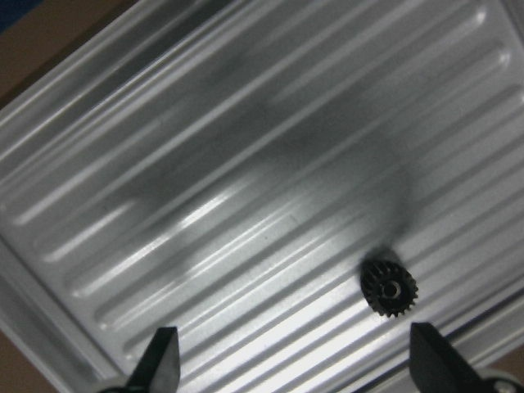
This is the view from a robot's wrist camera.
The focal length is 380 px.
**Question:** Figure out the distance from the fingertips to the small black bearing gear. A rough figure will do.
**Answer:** 45 millimetres

